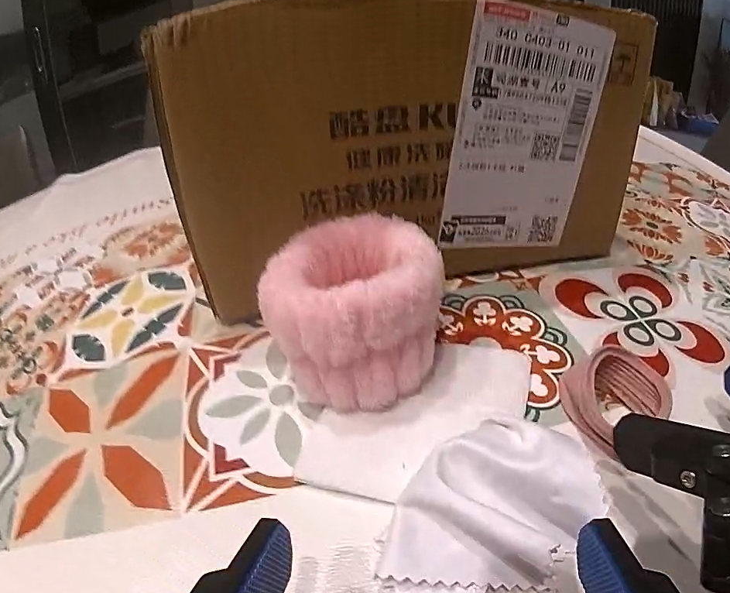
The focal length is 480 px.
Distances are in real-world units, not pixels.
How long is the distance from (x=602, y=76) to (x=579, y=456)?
0.179 metres

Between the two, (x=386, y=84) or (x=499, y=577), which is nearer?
(x=499, y=577)

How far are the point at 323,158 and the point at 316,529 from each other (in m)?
0.143

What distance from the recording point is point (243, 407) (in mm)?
189

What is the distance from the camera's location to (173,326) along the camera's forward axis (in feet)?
0.794

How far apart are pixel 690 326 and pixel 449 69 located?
0.577 ft

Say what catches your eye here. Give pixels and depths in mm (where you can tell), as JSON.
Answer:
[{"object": "fluffy pink ring-shaped wristband", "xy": [351, 320]}, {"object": "flat folded white towel", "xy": [431, 392], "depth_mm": 180}]

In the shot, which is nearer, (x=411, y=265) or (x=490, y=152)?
(x=411, y=265)

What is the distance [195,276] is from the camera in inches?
11.13

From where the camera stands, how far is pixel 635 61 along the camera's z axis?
0.625 ft

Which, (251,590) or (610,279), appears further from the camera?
(610,279)

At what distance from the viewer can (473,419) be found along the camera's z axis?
0.168m

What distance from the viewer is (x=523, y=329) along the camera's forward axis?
212 millimetres

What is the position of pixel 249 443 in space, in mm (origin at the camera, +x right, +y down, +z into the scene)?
(-45, 54, 172)

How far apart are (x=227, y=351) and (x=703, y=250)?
31.3cm

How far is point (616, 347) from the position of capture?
0.170 m

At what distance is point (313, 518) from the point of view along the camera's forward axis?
14.4 centimetres

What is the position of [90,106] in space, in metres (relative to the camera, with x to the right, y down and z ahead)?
(-1.891, -1.398, 2.709)
